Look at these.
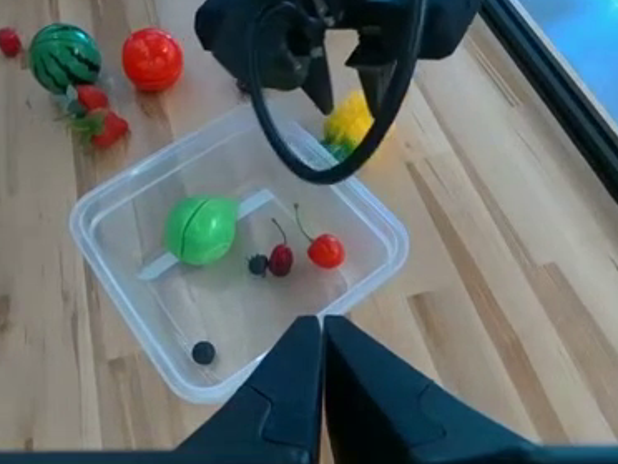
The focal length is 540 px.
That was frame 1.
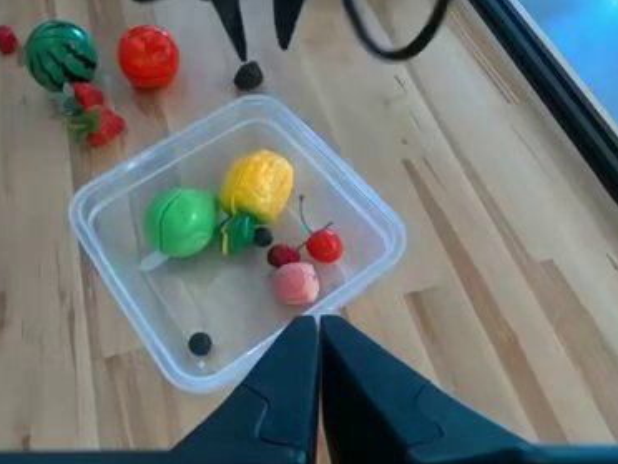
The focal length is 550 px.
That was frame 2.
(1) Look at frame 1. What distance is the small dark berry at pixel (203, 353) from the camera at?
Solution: Looks like 36.4 centimeters.
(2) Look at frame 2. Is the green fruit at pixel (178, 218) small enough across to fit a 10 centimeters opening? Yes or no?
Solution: yes
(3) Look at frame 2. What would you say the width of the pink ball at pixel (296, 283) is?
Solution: Close to 3.1 centimeters.
